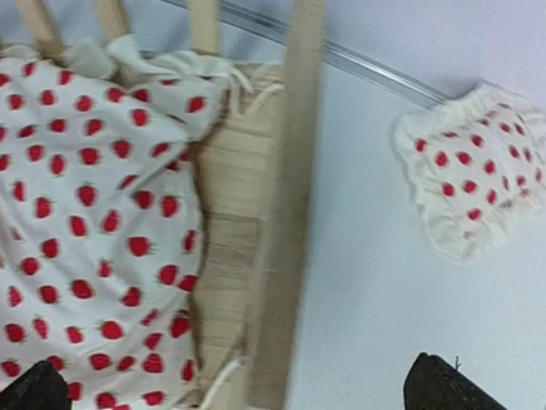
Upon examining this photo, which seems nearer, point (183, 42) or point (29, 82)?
point (29, 82)

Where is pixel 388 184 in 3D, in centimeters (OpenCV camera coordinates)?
(14.4, -2.3, 52.2)

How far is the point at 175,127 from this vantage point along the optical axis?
0.33 metres

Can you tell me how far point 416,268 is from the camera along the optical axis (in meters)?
0.48

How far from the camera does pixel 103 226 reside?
0.30m

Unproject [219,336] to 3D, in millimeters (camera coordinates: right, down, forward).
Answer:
(-43, 109, 344)

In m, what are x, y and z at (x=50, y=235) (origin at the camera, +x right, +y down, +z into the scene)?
(-0.169, 0.025, 0.299)

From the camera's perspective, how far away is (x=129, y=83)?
36.7cm

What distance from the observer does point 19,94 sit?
32.9cm

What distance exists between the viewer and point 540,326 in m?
0.47

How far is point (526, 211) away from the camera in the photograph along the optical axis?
0.50 metres

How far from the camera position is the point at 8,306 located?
0.952 ft

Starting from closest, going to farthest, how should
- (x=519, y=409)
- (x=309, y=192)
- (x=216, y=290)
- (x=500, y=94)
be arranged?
(x=309, y=192), (x=216, y=290), (x=519, y=409), (x=500, y=94)

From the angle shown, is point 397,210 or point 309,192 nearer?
point 309,192

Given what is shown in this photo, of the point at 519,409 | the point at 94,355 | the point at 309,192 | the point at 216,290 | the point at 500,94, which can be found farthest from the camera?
the point at 500,94

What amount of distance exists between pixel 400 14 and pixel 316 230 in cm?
30.2

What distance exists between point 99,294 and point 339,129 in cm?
36.6

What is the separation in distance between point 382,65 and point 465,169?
21.1cm

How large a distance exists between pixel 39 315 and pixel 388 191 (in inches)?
15.97

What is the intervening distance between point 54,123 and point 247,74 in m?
0.18

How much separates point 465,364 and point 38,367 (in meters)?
0.48

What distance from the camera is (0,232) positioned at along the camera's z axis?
0.978 feet

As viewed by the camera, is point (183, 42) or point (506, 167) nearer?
point (506, 167)
